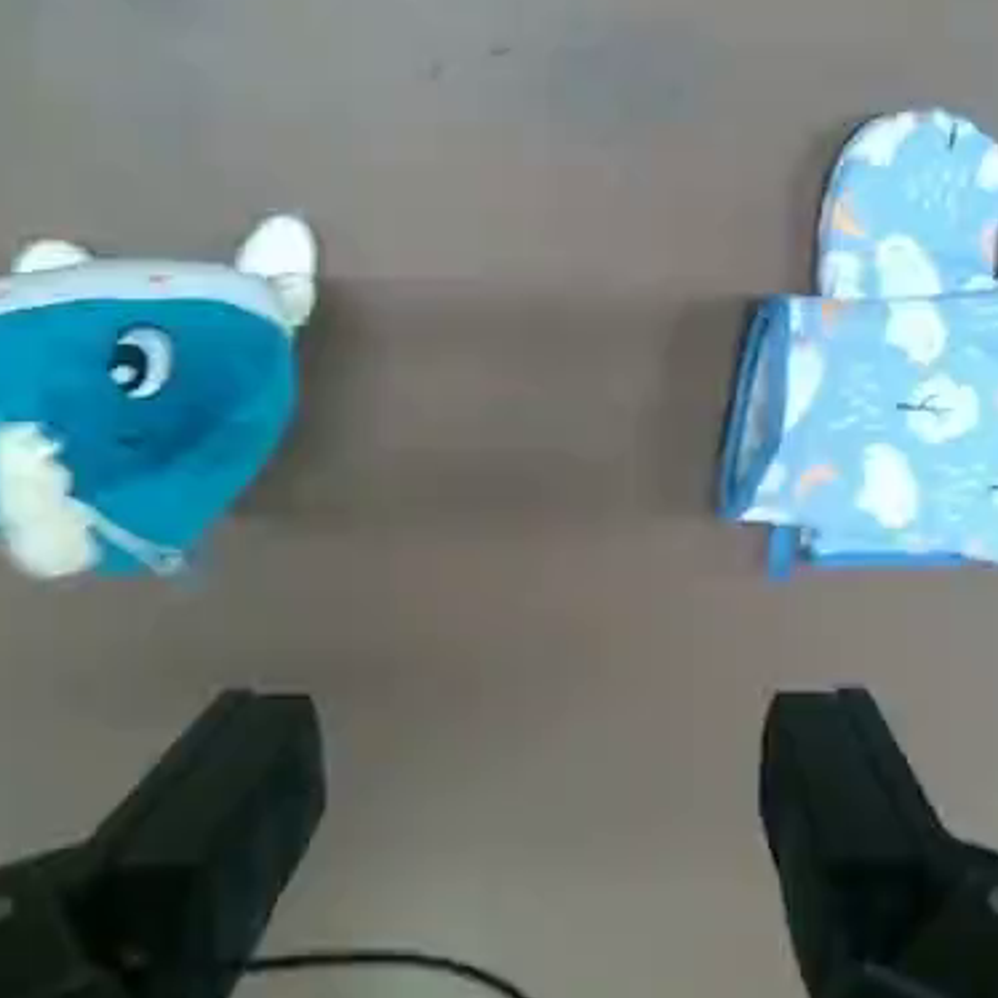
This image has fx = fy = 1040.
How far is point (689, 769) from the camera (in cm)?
64.2
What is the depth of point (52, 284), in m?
0.36
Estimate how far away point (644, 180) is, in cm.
54.6
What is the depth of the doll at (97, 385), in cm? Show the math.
Physical size ≈ 11.2 cm
Edge pixels: (94, 257), (102, 571)
Size in the image = sqrt((102 - 94)^2 + (571 - 257)^2) = 314 px
Depth = focal length * physical size / size in the image = 1040 * 11.2 / 314 = 37.1 cm
